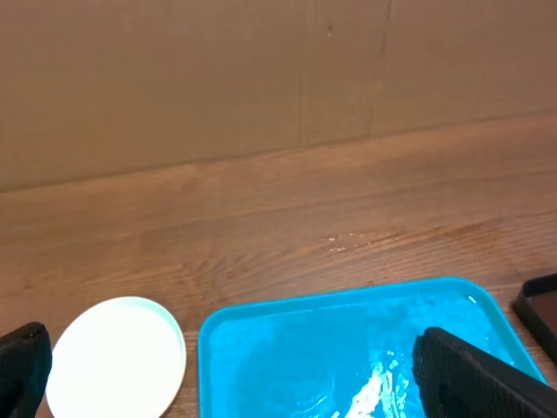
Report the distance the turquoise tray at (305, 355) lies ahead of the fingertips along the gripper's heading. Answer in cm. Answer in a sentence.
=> The along-axis distance from the fingertips to the turquoise tray at (305, 355) works out to 29.6 cm.
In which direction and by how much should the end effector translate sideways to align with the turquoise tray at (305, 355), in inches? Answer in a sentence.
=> I need to move sideways to line up with the turquoise tray at (305, 355), and the move is 3.8 in to the right.
